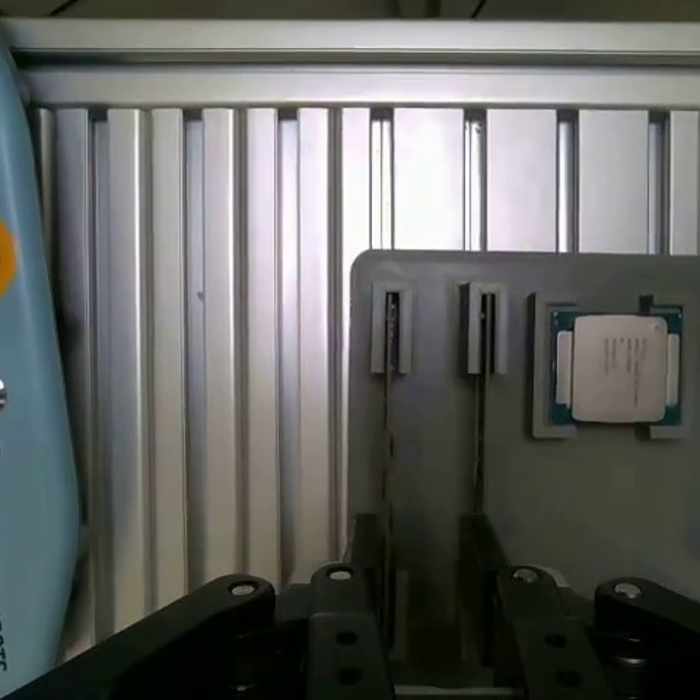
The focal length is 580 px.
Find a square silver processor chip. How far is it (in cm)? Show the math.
Location: (619, 350)
Opposite edges: (619, 315), (619, 422)
Apparent size = 422 - 315 = 107 px
Real size ≈ 4.2 cm
Distance = focal length × real size / apparent size = 580 × 4.2 / 107 = 22.8 cm
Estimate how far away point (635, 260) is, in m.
0.24
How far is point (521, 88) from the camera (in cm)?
24.3
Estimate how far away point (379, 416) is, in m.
0.24
